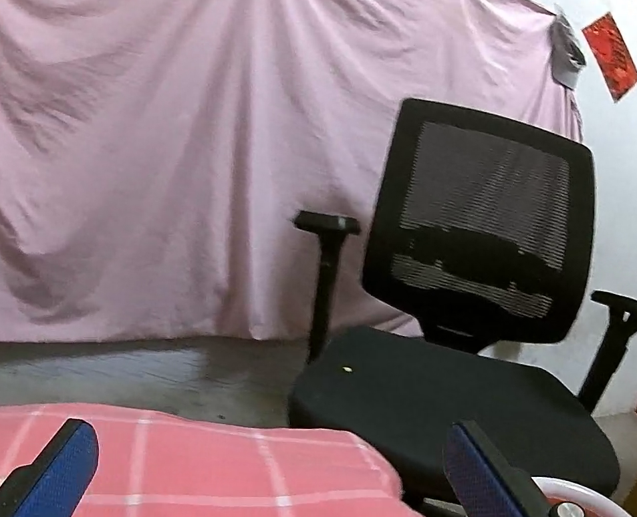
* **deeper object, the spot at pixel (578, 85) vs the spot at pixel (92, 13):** the spot at pixel (578, 85)
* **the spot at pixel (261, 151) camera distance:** 93.5 centimeters
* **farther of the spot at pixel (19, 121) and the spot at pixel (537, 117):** the spot at pixel (537, 117)
